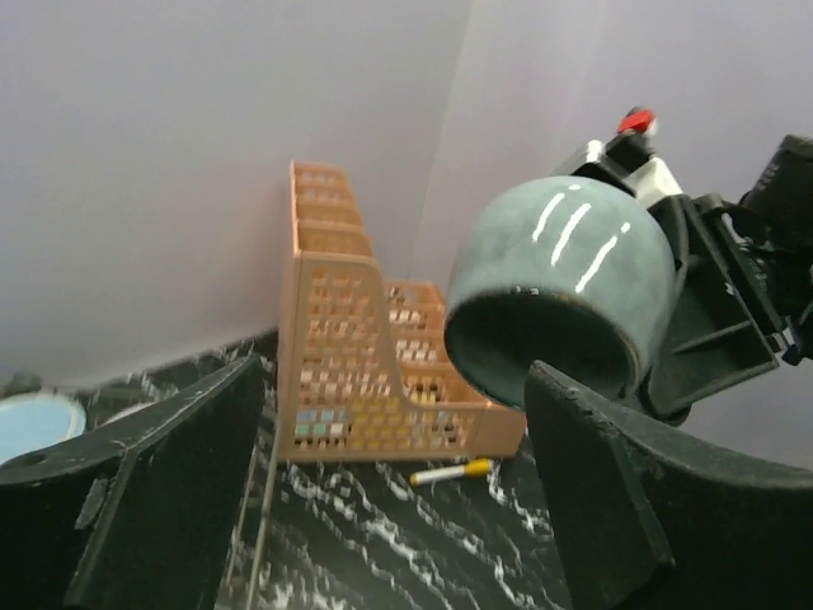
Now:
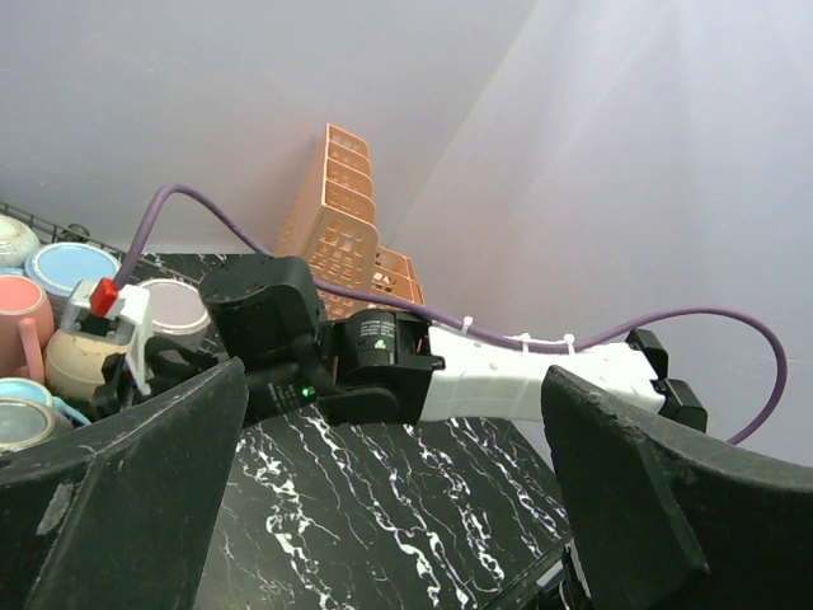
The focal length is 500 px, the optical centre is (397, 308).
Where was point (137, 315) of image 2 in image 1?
moved
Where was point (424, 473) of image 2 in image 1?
[537, 549]
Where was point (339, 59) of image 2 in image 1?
[279, 86]
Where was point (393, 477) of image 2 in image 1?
[499, 570]
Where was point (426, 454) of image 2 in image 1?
[531, 521]
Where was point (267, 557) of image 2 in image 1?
out of view
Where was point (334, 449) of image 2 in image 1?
[412, 556]
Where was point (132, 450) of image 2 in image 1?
on the gripper
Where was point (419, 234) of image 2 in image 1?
[437, 254]
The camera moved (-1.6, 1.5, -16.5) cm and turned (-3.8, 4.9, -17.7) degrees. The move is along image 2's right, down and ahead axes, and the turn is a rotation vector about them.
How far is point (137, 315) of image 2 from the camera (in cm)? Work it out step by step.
Same point in image 1: it moved, so can't triangulate
Estimated depth ≈ 31.7 cm
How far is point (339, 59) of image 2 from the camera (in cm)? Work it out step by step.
Same point in image 1: (279, 86)
Lens distortion: small
Corrected for the turn = (279, 86) rotated by (3.8, -4.9, 17.7) degrees = (312, 7)
Shift in y = 7 - 59 = -52 px
Pixels from centre = 7 - 308 = -301 px
Depth = (focal length × move down - pixels from centre × move ahead) / shift = (500 × 1.5 - (-301) × (-16.5)) / (-52) = (750 - 4966.5) / (-52) = -4216.5 / (-52) = 81.1 cm
